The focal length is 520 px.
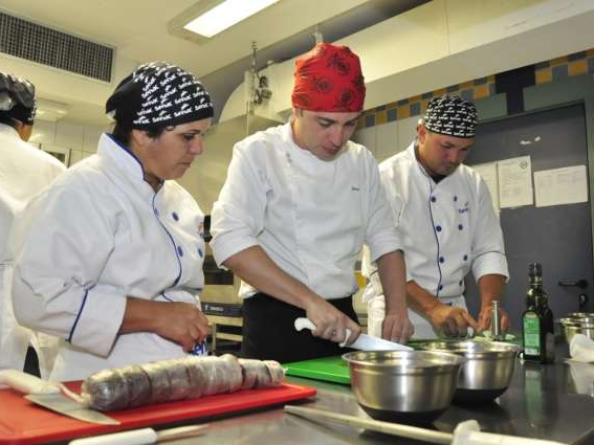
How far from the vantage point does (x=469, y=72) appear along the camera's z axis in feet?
9.76

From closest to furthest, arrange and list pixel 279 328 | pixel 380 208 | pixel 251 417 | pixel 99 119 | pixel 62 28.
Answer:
pixel 251 417 < pixel 279 328 < pixel 380 208 < pixel 62 28 < pixel 99 119

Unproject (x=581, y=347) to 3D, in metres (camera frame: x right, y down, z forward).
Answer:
(0.74, 0.33, 1.35)

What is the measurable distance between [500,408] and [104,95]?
3.45m

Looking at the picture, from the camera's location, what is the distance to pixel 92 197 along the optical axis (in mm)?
1069

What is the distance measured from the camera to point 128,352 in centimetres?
108

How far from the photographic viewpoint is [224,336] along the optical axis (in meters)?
3.46

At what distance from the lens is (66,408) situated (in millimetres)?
715

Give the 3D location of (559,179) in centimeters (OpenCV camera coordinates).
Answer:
(149, -24, 294)

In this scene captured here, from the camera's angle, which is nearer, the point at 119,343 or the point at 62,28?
the point at 119,343

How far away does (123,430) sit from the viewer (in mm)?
680

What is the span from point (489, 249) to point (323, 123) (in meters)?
0.97

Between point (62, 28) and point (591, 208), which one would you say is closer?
point (591, 208)

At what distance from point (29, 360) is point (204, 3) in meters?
1.90

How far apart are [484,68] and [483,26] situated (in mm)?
352

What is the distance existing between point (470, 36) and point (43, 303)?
245 cm

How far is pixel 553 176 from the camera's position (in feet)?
9.76

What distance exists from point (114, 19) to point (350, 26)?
156cm

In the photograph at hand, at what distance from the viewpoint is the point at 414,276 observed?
6.16 feet

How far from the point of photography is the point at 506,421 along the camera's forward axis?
0.75 meters

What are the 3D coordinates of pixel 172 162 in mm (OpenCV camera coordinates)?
(-291, -139, 1213)

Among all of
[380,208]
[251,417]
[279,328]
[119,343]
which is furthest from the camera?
[380,208]

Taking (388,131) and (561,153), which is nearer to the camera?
(561,153)
